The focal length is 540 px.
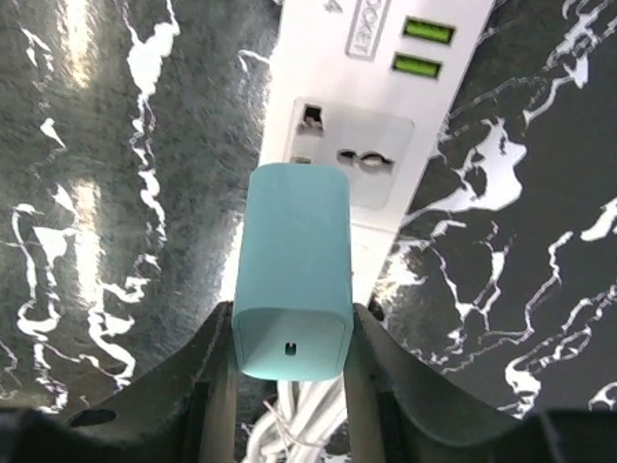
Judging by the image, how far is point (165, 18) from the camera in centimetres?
16.6

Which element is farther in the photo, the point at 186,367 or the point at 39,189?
the point at 39,189

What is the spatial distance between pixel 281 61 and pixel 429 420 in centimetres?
10.5

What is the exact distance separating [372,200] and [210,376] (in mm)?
95

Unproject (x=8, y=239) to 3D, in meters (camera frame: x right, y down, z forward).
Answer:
(-0.137, 0.003, 0.242)

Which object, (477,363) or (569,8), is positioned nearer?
(569,8)

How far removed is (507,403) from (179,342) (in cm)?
18.5

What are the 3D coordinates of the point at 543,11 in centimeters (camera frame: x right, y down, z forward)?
(6.7, -6.3, 15.6)

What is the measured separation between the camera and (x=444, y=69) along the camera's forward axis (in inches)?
5.52

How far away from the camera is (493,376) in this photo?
0.933ft

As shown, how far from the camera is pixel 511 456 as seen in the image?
1.38 inches

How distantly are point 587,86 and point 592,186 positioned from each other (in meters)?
0.04

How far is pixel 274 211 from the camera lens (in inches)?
5.27

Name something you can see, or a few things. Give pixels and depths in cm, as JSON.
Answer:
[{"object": "plug", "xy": [296, 247], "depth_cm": 12.8}, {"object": "white power strip", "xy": [404, 54], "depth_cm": 13.9}]

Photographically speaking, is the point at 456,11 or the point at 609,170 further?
the point at 609,170

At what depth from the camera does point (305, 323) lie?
0.12m

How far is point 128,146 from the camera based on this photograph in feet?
0.66

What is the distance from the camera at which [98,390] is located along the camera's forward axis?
33.2 cm
